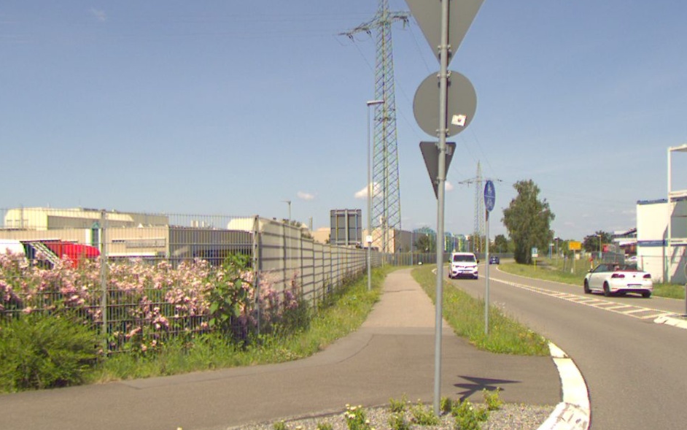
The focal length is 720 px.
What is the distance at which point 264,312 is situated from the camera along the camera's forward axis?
1125cm

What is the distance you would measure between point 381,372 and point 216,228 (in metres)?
3.19

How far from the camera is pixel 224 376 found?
8615 millimetres

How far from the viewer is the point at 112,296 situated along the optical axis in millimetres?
9583

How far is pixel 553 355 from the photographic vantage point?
11.6 m

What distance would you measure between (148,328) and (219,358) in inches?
42.3

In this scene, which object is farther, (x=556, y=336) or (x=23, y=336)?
(x=556, y=336)

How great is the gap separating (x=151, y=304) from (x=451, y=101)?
5430 millimetres

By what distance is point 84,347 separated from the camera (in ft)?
27.7

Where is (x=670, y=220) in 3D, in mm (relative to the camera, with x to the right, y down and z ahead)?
(21405, 398, 50171)

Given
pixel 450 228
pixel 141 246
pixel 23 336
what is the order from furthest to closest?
pixel 141 246
pixel 23 336
pixel 450 228

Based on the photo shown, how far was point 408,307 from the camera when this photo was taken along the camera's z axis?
23056 millimetres

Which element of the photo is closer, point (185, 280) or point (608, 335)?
point (185, 280)

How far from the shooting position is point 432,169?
680 centimetres

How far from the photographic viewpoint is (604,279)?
31.9 m

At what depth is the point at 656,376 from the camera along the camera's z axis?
9.67m

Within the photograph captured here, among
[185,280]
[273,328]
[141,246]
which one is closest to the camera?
[141,246]

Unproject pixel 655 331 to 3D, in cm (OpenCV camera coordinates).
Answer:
(642, 234, 1560)

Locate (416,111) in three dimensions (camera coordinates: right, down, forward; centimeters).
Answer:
(66, -92, 687)

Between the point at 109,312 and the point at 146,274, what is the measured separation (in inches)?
57.3

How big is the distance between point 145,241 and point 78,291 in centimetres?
110

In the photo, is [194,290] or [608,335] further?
[608,335]

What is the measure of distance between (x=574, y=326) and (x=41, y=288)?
12.0 m
